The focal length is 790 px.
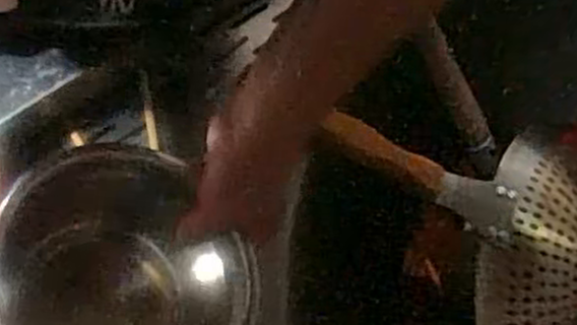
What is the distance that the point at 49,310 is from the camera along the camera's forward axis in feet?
1.94

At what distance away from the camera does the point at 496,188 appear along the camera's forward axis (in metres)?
0.75

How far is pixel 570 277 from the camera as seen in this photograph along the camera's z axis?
746 millimetres

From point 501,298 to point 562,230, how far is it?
3.35 inches

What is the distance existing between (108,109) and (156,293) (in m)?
0.19

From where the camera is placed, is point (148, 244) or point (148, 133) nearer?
point (148, 244)

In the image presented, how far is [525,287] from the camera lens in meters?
0.73

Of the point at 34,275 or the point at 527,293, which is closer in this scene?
the point at 34,275

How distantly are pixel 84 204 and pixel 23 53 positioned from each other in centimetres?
15.1

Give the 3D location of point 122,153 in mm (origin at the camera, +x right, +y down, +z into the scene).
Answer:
(-138, -7, 641)

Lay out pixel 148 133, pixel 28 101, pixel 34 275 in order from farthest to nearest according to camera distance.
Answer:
pixel 148 133 → pixel 28 101 → pixel 34 275

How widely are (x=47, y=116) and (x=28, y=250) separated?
0.14 m

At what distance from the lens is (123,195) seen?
63.7cm

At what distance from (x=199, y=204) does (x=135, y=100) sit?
7.50 inches

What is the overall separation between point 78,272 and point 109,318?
0.04 meters

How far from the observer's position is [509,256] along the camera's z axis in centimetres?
73.4

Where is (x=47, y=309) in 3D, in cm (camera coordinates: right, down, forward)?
(-18.6, 11.3, 59.2)

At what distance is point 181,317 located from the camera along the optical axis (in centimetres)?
62.0

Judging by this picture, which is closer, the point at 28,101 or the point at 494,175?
the point at 28,101

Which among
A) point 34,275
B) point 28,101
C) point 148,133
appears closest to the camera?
point 34,275

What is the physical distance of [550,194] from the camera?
76.2cm

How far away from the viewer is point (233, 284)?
0.59 meters

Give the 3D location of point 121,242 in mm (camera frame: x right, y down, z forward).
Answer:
(-136, 65, 629)
